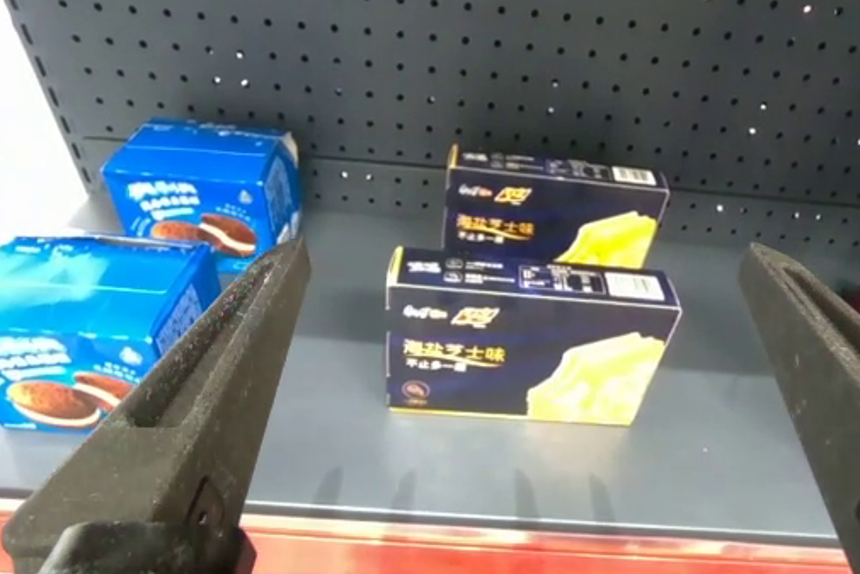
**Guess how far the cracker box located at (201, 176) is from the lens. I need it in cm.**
38.2

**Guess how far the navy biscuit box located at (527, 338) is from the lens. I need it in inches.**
12.3

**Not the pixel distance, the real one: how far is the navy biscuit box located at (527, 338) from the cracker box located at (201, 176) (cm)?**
25.3

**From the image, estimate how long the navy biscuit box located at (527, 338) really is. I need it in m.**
0.158

